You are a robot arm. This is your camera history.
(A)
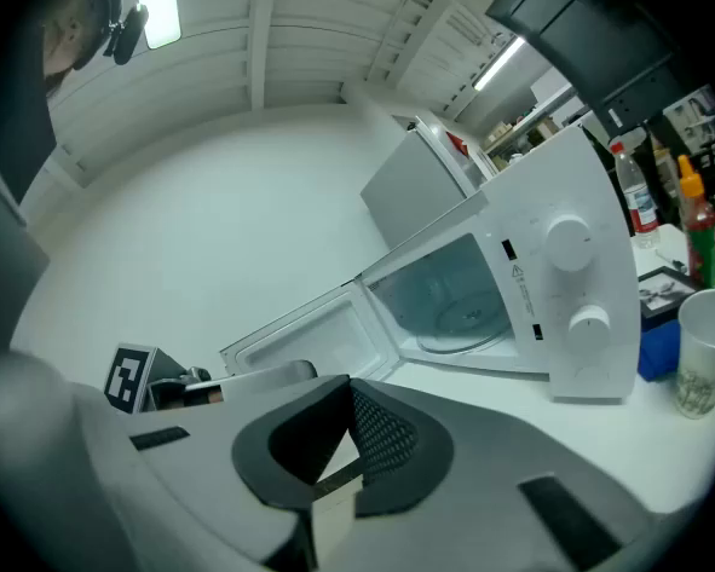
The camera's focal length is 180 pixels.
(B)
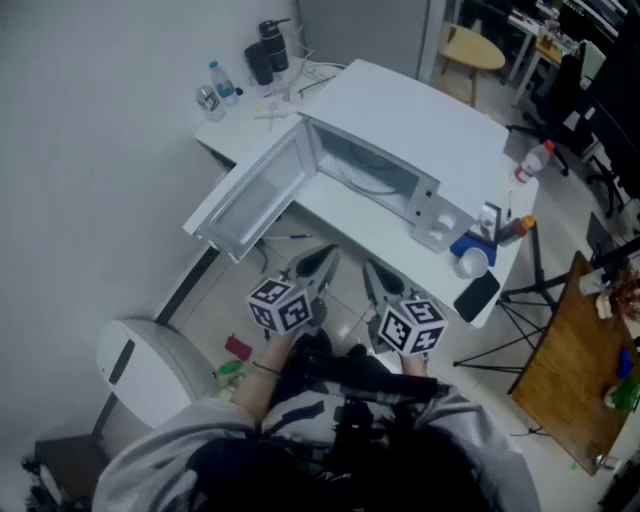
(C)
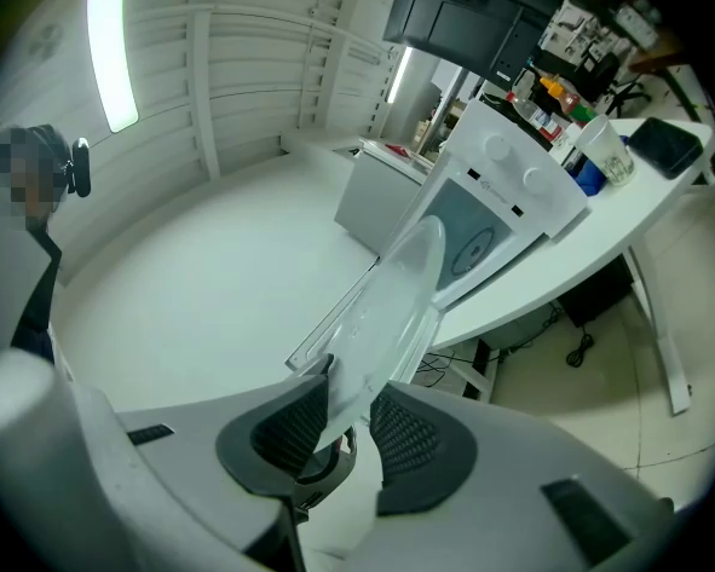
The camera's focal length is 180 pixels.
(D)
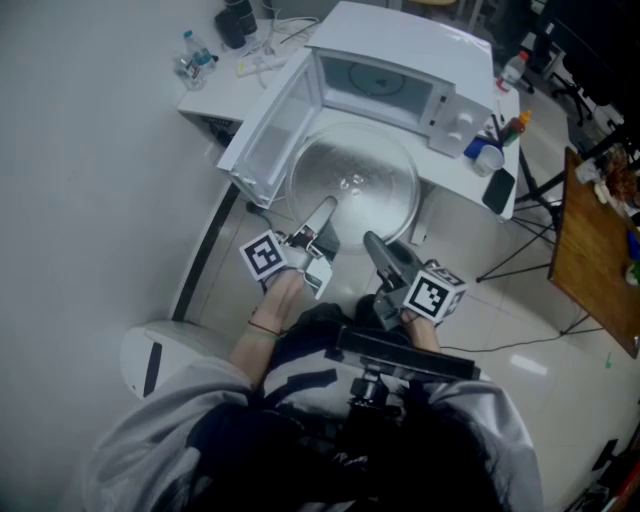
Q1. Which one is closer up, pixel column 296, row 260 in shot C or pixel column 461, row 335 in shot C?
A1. pixel column 461, row 335 in shot C

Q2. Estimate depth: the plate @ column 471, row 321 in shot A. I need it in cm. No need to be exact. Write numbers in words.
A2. thirty-eight centimetres

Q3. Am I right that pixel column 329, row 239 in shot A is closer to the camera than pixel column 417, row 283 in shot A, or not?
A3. no

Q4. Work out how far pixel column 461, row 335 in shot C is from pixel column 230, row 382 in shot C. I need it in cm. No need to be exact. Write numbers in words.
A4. ninety-two centimetres

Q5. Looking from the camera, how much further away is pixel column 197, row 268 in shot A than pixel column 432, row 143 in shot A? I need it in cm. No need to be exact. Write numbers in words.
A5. ten centimetres

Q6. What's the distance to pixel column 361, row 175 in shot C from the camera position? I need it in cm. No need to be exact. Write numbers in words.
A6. ninety-eight centimetres

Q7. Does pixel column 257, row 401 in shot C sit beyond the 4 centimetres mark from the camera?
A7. yes

